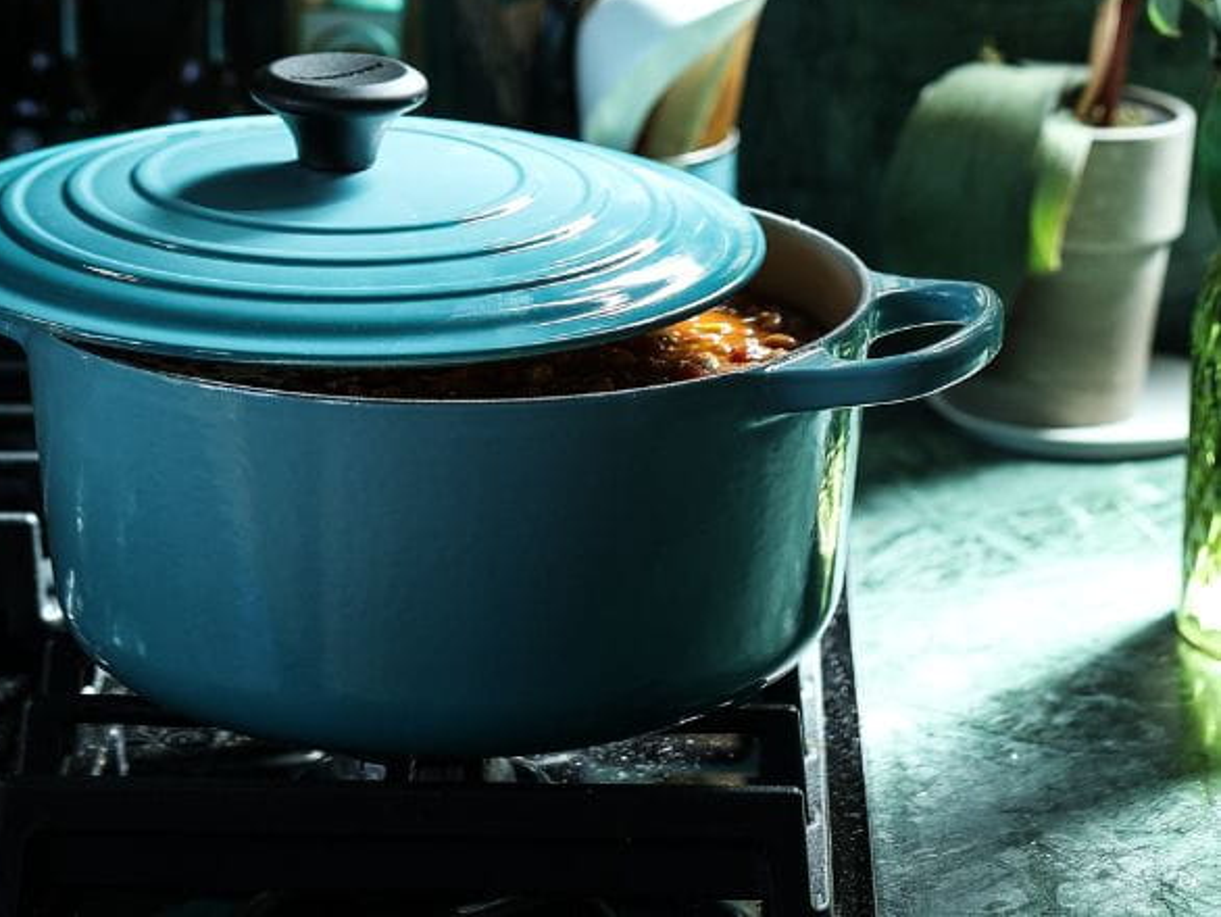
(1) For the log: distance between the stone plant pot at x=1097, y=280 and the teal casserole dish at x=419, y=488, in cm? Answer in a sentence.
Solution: The real-world distance between the stone plant pot at x=1097, y=280 and the teal casserole dish at x=419, y=488 is approximately 51.4 centimeters.
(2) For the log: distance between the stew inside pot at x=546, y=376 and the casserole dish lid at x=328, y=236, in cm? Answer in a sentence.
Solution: The real-world distance between the stew inside pot at x=546, y=376 and the casserole dish lid at x=328, y=236 is approximately 8.3 centimeters.
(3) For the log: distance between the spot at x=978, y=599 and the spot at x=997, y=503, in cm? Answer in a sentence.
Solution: The real-world distance between the spot at x=978, y=599 and the spot at x=997, y=503 is approximately 9.8 centimeters.
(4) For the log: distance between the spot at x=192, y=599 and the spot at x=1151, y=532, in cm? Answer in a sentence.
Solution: The real-world distance between the spot at x=192, y=599 and the spot at x=1151, y=532 is approximately 47.5 centimeters.
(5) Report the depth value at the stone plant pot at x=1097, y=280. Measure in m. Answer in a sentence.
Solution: The camera is separated from the stone plant pot at x=1097, y=280 by 1.540 meters.
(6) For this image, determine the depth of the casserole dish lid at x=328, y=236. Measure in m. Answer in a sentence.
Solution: Along the camera's viewing axis, the casserole dish lid at x=328, y=236 is 1.163 meters out.
